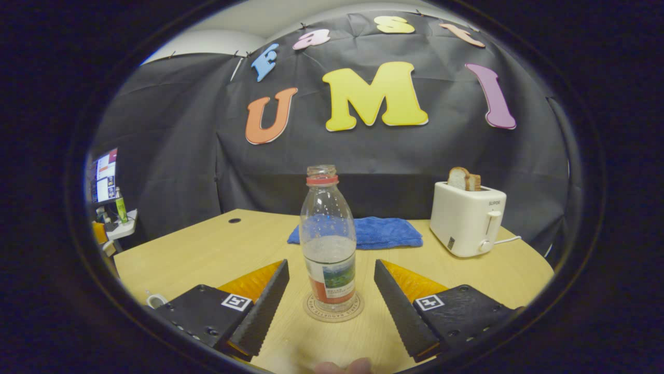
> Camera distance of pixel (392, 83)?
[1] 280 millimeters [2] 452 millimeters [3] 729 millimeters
[2] 452 millimeters
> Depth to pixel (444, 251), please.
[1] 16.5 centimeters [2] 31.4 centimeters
[2] 31.4 centimeters
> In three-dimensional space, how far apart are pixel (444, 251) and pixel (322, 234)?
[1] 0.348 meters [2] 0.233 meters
[1] 0.348 meters
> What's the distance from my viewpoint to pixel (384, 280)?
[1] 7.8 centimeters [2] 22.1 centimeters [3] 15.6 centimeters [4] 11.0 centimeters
[4] 11.0 centimeters
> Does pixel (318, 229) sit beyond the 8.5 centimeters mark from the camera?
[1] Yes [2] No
[1] Yes
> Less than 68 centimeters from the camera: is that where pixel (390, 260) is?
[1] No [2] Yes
[2] Yes
